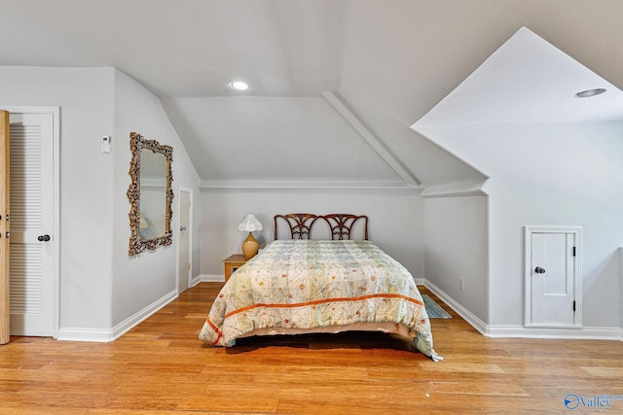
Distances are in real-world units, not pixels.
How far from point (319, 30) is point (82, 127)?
7.28 feet

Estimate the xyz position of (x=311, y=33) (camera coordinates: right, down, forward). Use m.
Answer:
(0.00, -1.27, 1.97)

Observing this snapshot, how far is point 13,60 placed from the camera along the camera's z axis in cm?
231

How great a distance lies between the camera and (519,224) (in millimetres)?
2514

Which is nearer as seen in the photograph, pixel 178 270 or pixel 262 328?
pixel 262 328

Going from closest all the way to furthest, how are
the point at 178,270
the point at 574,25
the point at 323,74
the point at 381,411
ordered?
the point at 574,25 < the point at 381,411 < the point at 323,74 < the point at 178,270

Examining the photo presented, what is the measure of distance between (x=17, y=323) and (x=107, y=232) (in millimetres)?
1158

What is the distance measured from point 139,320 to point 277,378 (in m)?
1.75

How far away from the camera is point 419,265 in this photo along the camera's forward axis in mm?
4238

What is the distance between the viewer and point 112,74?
2.40m

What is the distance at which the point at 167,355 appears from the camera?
214 cm

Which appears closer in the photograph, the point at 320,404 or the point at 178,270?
the point at 320,404

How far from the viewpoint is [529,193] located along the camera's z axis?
2494mm

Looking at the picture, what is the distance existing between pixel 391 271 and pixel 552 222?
1596mm

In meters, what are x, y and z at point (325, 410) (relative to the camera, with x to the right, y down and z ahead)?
(0.08, 1.20, 1.59)

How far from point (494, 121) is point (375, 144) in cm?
143

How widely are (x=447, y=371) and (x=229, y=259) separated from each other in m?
2.86

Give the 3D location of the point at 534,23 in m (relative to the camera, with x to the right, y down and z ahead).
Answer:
(1.01, -0.83, 1.22)

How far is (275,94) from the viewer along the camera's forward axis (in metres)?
3.07

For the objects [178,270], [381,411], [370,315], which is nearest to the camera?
[381,411]

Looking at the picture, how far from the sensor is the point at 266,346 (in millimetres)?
2297

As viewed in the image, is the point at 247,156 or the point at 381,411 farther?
the point at 247,156

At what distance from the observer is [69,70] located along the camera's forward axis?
240 cm
